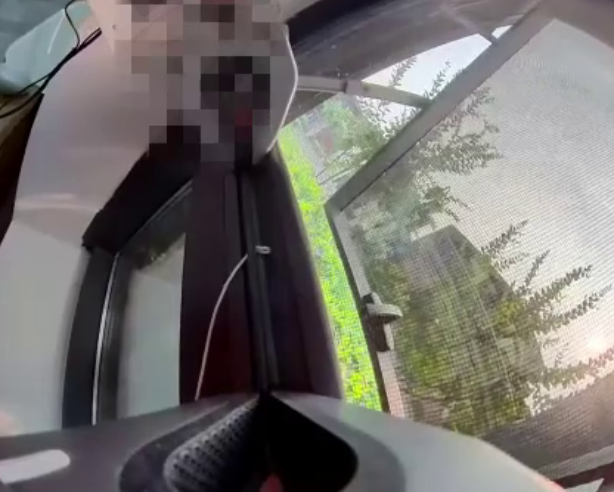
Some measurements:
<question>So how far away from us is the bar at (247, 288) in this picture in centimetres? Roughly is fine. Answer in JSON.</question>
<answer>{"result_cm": 13}</answer>
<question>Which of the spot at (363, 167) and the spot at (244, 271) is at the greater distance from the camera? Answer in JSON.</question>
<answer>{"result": "spot at (363, 167)"}</answer>
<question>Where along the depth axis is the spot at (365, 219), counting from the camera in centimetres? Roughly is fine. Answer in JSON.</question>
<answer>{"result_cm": 56}</answer>
